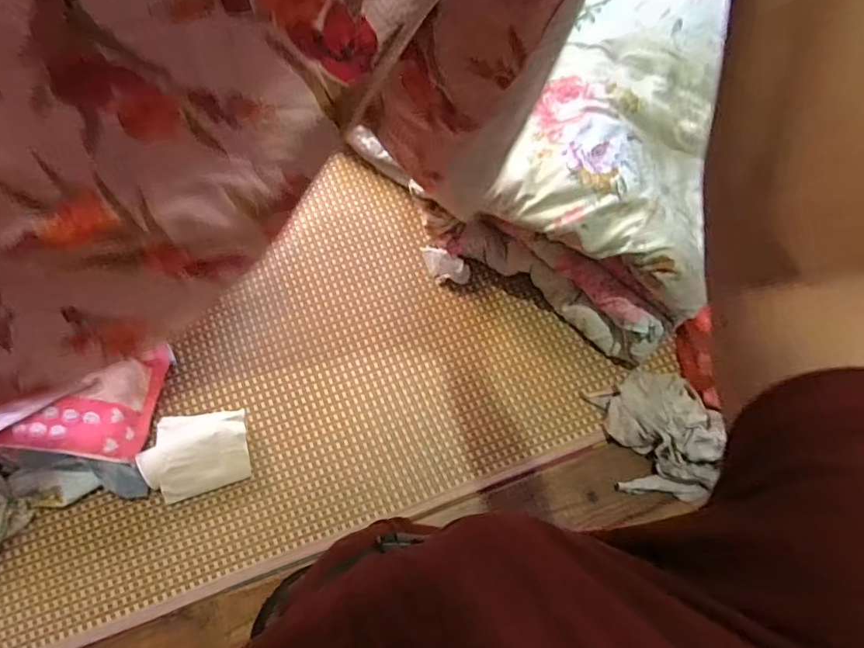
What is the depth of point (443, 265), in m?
0.799
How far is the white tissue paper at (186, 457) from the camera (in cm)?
70.8
